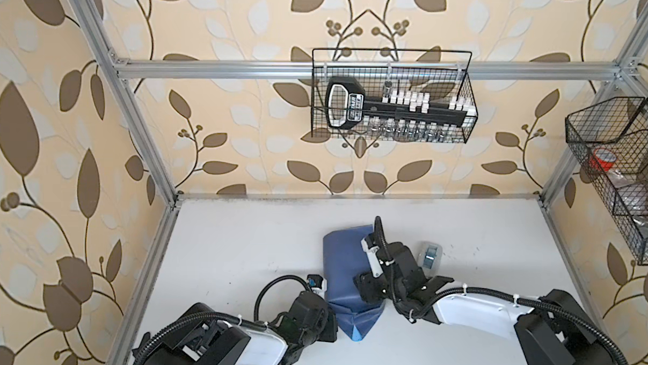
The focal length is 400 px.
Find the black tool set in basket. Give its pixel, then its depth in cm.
(396, 114), 86.5 cm
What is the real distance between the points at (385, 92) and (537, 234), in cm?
65.5
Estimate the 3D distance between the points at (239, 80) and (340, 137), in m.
0.30
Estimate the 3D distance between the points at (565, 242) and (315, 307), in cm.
84.2
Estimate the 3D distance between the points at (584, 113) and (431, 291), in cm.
54.1
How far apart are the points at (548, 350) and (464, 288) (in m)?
0.16
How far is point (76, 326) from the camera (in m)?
0.84
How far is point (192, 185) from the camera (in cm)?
124.0
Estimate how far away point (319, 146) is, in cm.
112.1
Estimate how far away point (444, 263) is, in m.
1.07
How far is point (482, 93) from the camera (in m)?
0.99
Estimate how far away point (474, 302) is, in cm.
60.3
